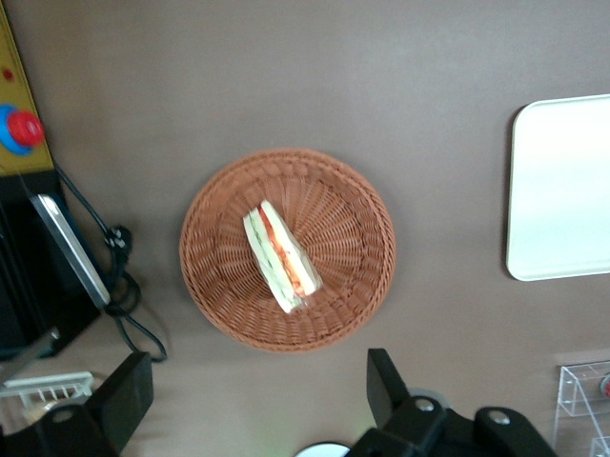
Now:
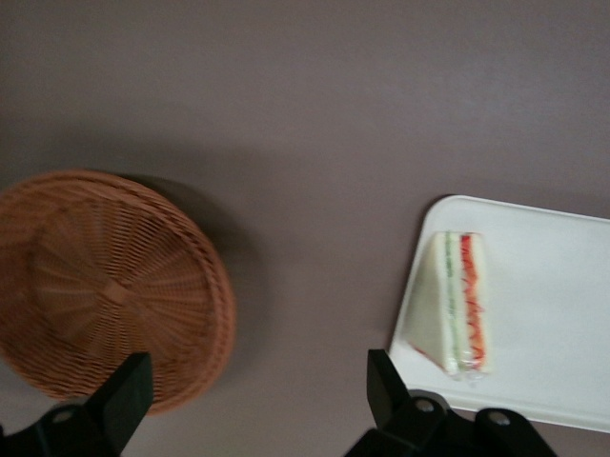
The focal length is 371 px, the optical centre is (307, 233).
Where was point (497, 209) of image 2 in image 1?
[566, 106]
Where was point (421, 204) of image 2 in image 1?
[506, 119]
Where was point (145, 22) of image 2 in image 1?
[279, 34]
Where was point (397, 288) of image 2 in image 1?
[502, 189]
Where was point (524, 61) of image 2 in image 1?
out of view
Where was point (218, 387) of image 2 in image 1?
[376, 314]
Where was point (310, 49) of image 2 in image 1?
[403, 22]
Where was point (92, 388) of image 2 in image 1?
[284, 335]
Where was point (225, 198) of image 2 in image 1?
[358, 152]
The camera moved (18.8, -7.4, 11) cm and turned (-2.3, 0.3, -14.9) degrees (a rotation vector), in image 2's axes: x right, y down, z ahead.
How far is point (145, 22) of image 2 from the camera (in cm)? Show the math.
Match in image 1: (279, 34)
Lens distortion: small
Corrected for the turn = (279, 34) rotated by (2.3, -0.3, 14.9) degrees = (332, 14)
Parallax in x = 332 - 145 = 187 px
Pixels from centre = 332 - 307 = 25 px
Depth = (focal length * move right - pixels from centre * move ahead) / parallax = (371 * 18.8 - 25 * 11) / 187 = (6974.8 - 275) / 187 = 6699.8 / 187 = 35.8 cm
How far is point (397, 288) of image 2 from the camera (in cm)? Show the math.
Match in image 1: (502, 189)
Lens distortion: small
Corrected for the turn = (502, 189) rotated by (2.3, -0.3, 14.9) degrees = (507, 226)
Parallax in x = 507 - 397 = 110 px
Pixels from centre = 507 - 307 = 200 px
Depth = (focal length * move right - pixels from centre * move ahead) / parallax = (371 * 18.8 - 200 * 11) / 110 = (6974.8 - 2200) / 110 = 4774.8 / 110 = 43.4 cm
